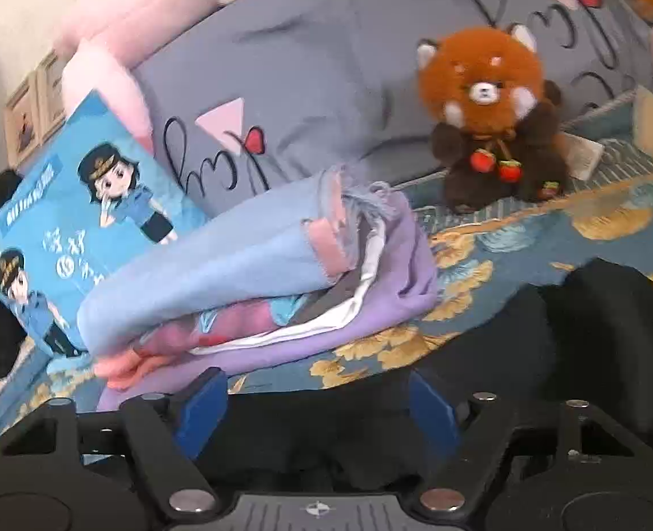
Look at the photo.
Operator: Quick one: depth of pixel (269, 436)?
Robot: 25.3 cm
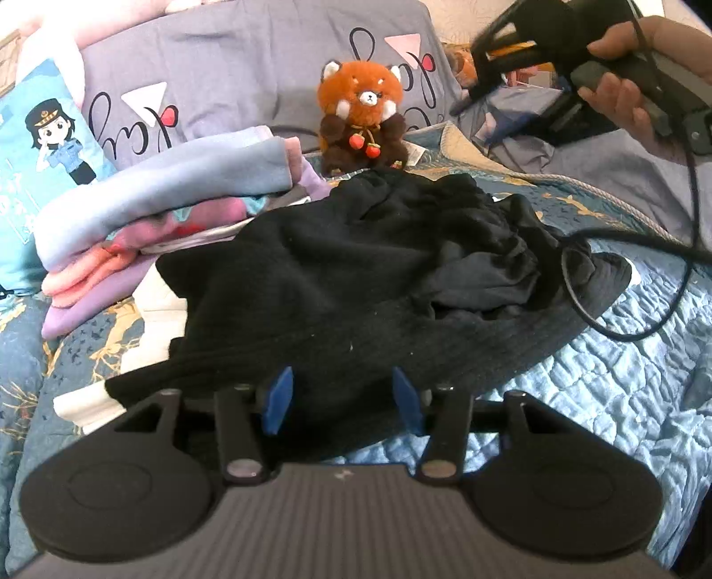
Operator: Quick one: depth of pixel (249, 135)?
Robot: 38.6 cm
